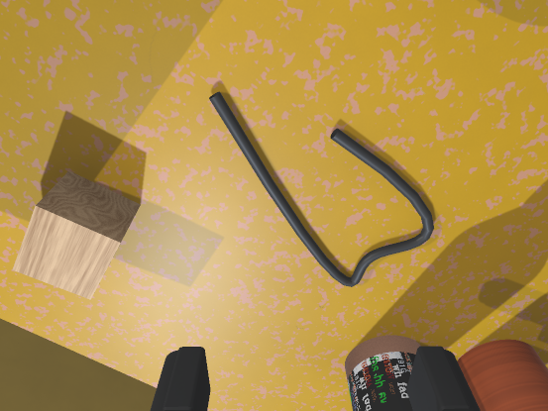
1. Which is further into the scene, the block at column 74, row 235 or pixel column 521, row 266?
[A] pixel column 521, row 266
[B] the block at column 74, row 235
A
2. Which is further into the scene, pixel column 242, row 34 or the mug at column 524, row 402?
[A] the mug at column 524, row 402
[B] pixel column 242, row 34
A
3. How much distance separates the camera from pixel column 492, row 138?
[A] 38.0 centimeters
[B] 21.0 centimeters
B
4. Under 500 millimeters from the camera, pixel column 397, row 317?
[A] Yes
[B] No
A
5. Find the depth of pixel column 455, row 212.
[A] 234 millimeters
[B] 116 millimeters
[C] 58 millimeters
A
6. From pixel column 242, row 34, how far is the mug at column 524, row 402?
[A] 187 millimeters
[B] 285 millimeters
B
